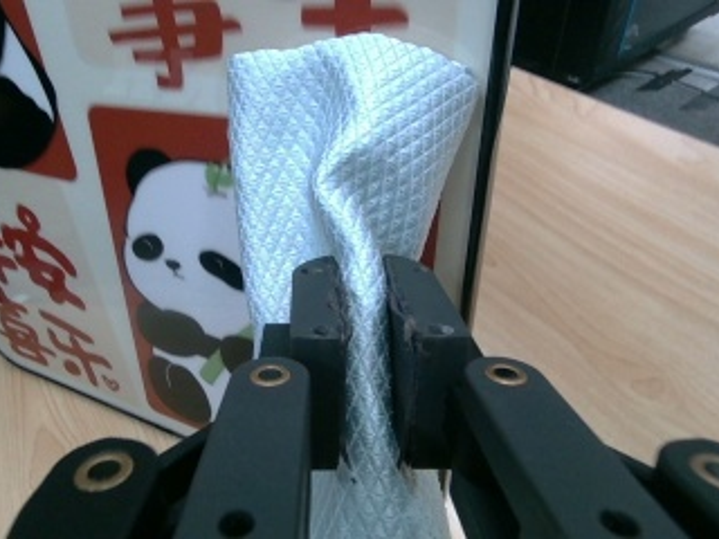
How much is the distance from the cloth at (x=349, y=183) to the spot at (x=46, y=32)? Around 0.132 m, point to point.
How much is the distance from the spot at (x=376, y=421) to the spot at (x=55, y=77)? Around 0.161 m, point to point.
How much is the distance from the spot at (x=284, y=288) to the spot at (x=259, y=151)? Around 0.032 m, point to point.
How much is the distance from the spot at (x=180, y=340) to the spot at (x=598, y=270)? Around 0.240 m, point to point.
